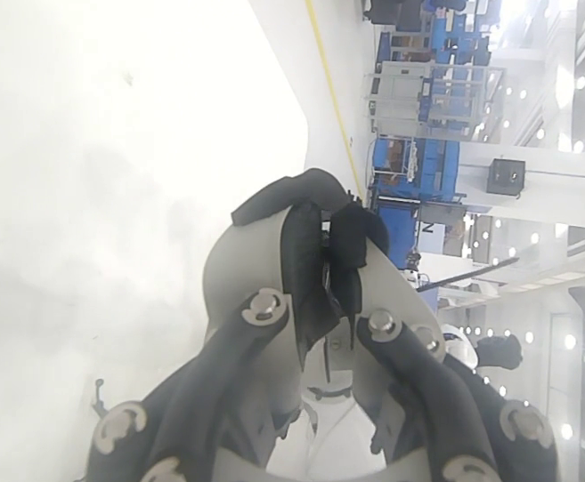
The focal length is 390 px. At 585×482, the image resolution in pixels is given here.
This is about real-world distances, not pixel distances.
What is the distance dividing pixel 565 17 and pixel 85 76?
9206mm

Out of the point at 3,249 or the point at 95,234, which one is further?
the point at 95,234

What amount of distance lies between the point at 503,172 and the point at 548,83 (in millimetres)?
2006

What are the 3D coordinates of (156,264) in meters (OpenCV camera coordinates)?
(-0.116, 0.019, 0.362)

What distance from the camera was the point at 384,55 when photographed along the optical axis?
232.75 inches

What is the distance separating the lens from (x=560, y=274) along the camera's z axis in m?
7.99

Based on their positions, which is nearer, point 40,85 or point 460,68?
point 40,85

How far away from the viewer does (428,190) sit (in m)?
6.56

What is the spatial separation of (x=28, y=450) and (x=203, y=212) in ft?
0.78

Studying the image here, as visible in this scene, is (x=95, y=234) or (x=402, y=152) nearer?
(x=95, y=234)

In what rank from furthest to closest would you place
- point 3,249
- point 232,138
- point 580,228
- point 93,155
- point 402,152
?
1. point 580,228
2. point 402,152
3. point 232,138
4. point 93,155
5. point 3,249

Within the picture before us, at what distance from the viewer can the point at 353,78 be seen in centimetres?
428.2

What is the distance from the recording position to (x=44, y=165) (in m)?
0.24

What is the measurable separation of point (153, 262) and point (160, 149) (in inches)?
3.80

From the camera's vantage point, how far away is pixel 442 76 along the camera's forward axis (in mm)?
5708

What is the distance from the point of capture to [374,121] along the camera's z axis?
19.095 ft

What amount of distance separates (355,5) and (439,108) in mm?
2452

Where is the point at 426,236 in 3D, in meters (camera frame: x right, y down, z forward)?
(2.772, -0.125, 7.841)

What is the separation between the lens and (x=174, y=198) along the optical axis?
372 mm

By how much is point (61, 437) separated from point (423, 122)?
20.494 ft

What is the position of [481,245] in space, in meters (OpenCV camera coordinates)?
(4.058, 0.061, 8.066)

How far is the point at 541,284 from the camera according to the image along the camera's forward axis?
845.9 cm

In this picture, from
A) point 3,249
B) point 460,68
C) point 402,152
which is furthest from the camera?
point 402,152
